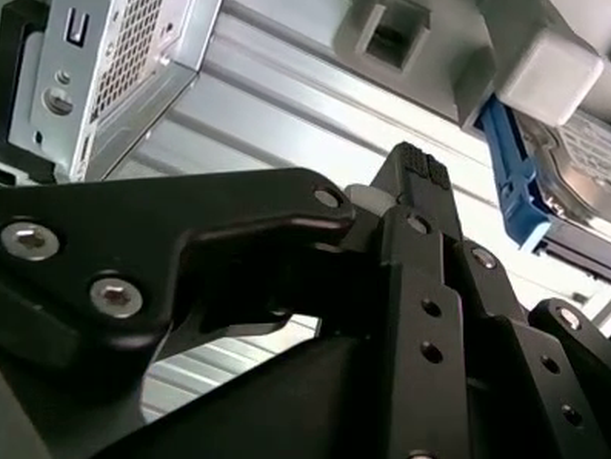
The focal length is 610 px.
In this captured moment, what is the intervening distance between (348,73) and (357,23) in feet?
0.102

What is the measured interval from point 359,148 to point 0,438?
329 mm

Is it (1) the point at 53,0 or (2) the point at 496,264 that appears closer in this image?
(2) the point at 496,264

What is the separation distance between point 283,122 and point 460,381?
1.042 feet

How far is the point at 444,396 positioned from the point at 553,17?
7.05 inches

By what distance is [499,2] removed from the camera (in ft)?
0.938

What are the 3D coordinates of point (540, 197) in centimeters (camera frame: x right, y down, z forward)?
(9.0, -1.2, 22.5)

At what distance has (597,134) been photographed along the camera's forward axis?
308mm

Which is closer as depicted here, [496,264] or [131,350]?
[131,350]

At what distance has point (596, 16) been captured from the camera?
0.312m

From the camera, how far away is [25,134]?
0.213 meters

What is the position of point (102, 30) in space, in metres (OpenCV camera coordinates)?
(-0.060, -0.059, 0.187)

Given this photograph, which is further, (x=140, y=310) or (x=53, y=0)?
(x=53, y=0)

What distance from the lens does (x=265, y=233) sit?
0.102 metres

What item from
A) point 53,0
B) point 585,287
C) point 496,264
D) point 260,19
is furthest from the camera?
point 585,287

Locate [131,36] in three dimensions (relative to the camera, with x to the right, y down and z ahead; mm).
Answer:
(-73, -82, 266)

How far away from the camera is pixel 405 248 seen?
114mm

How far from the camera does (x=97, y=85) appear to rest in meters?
0.203

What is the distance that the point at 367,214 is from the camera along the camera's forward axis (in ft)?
0.429

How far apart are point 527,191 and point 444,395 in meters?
0.165

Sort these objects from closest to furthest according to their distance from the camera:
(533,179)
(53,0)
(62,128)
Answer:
1. (53,0)
2. (62,128)
3. (533,179)

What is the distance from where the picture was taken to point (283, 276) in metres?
0.110

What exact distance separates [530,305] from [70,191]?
0.403 m
